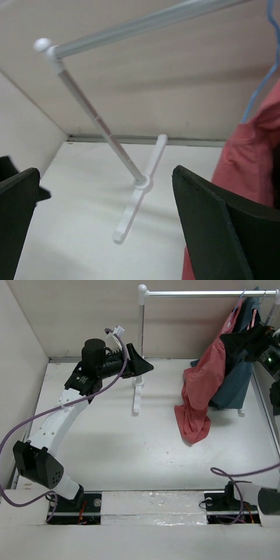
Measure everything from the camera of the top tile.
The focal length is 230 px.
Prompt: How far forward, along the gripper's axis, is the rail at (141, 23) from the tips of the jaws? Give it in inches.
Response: about 8.8 inches

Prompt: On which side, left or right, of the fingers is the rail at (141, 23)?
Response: right

